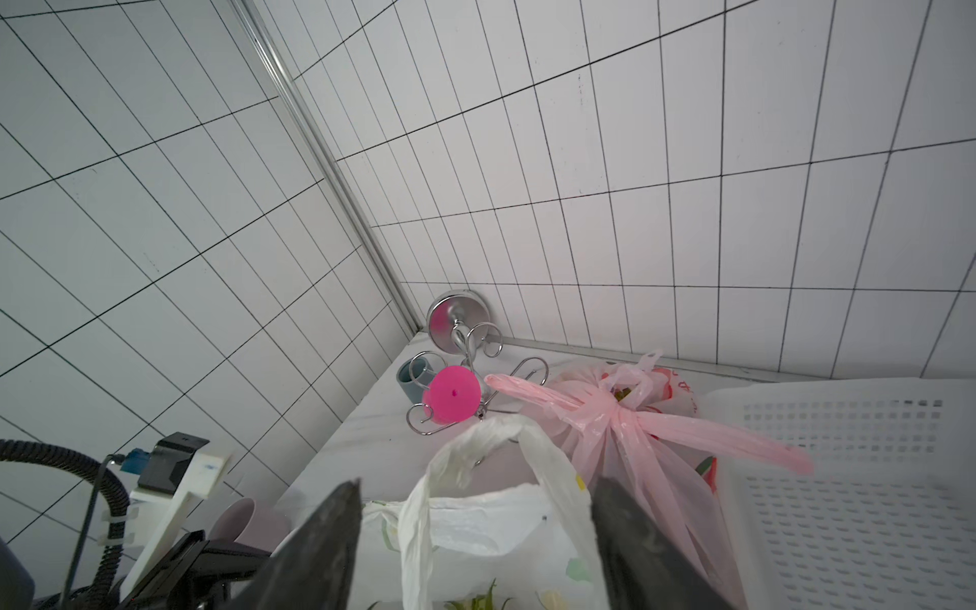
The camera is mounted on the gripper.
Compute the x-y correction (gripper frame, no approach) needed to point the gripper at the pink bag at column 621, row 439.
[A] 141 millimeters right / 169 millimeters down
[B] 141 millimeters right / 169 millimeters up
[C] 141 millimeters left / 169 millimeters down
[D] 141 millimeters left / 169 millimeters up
[A] 141 millimeters right / 169 millimeters down
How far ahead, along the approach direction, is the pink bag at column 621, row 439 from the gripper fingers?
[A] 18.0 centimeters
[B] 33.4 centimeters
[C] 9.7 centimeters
[A] 18.0 centimeters
